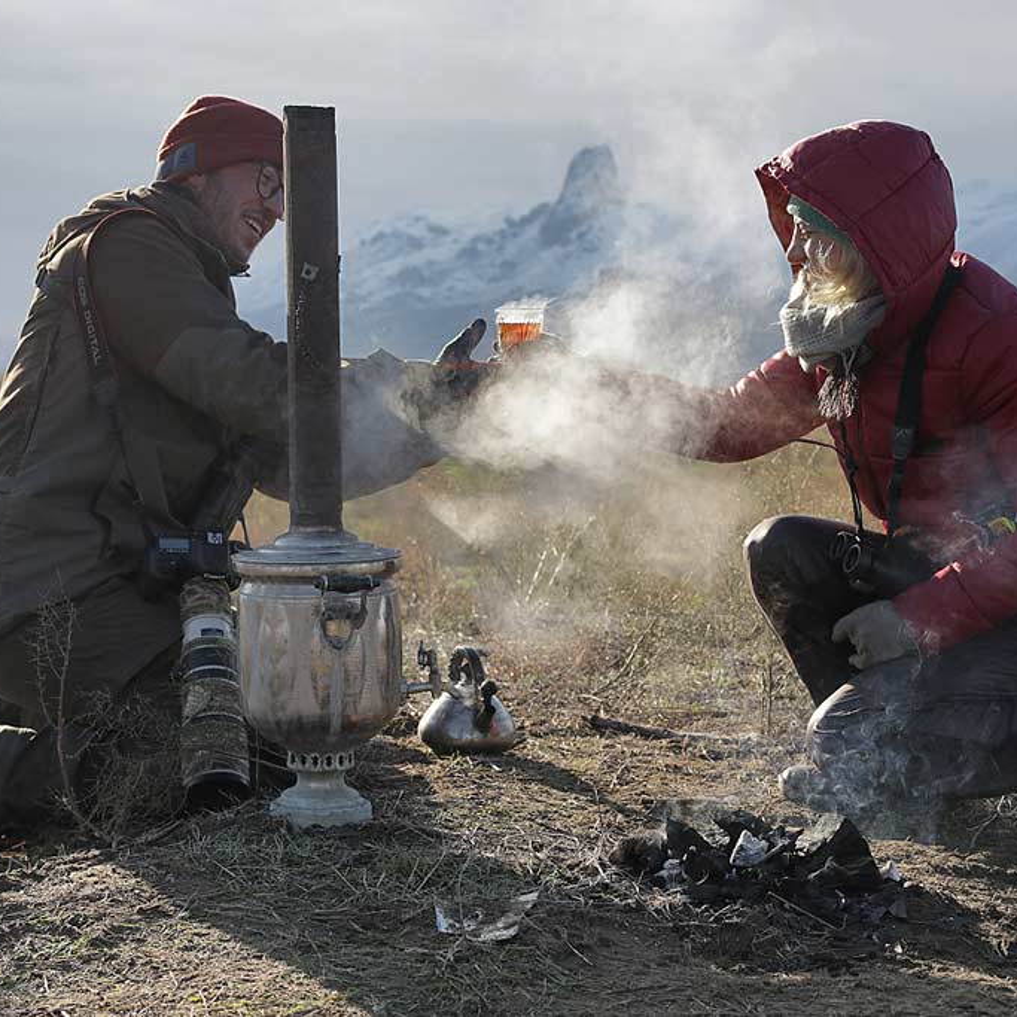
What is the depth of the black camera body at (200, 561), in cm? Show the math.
Endpoints: (145, 546), (247, 546)
Actual span ≈ 29.4 cm
Span in the image = 247 − 145 = 102 px
Focal length ≈ 1620 px
Distance from the camera = focal length × actual span ÷ span in the image = 1620 × 29.4 ÷ 102 = 466.9 cm
